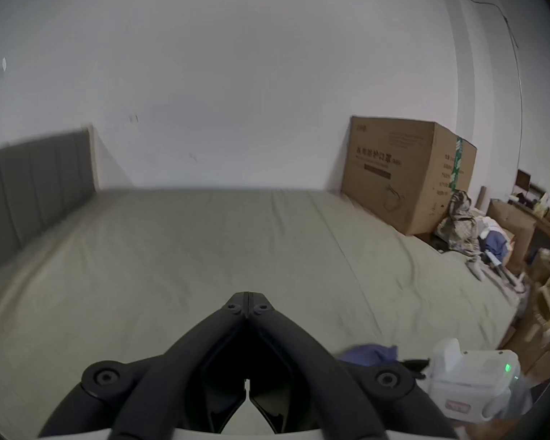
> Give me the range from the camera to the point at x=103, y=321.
roughly 0.263m
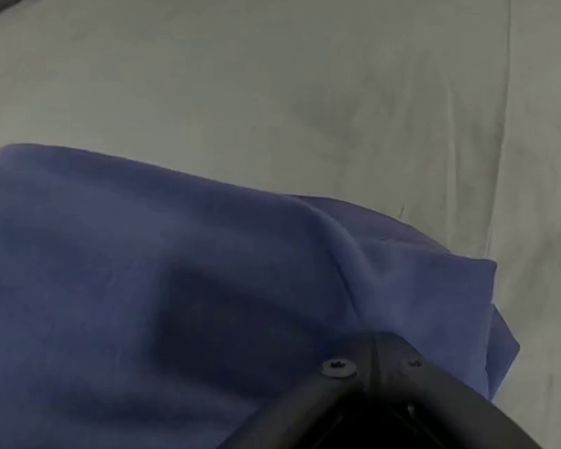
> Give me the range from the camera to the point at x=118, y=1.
roughly 0.477m
